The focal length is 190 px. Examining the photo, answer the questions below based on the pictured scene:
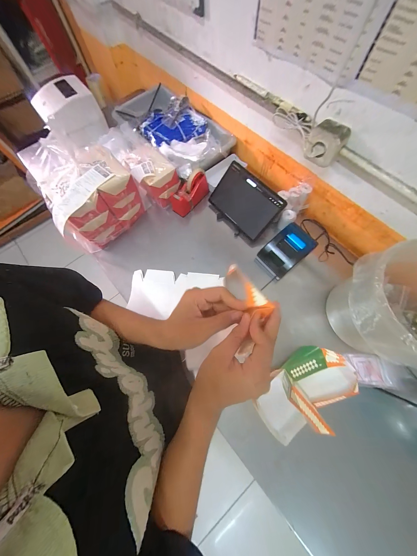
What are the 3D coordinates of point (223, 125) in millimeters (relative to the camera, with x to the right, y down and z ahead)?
(59, -592, 747)

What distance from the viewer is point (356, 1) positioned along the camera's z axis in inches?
12.86

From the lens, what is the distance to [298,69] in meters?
0.448

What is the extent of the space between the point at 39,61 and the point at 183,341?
1.899 metres

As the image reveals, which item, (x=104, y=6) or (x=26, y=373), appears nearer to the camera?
(x=26, y=373)

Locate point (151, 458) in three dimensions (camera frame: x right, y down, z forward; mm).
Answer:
(-73, 234, 249)

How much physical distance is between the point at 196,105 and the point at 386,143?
2.188 ft

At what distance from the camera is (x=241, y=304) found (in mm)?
255

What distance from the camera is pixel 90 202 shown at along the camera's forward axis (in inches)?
21.80

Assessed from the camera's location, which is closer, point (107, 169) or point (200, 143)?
point (107, 169)

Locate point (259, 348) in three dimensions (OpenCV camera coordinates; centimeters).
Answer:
(6.1, 8.3, 22.6)

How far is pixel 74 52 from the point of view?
117.8 centimetres

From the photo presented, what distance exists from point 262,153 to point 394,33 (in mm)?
391

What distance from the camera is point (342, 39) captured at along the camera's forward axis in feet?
1.210

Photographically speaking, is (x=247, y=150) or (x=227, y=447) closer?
(x=247, y=150)

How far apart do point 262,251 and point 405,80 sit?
0.430m

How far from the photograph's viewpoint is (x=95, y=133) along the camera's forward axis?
83.1 centimetres

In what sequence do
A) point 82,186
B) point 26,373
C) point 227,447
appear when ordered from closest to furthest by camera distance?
point 26,373
point 82,186
point 227,447

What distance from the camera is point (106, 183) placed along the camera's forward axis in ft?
1.798

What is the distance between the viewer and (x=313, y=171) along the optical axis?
23.11 inches

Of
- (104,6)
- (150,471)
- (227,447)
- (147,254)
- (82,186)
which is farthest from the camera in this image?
(227,447)

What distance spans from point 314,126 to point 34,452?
74.5cm

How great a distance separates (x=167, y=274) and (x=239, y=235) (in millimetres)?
295
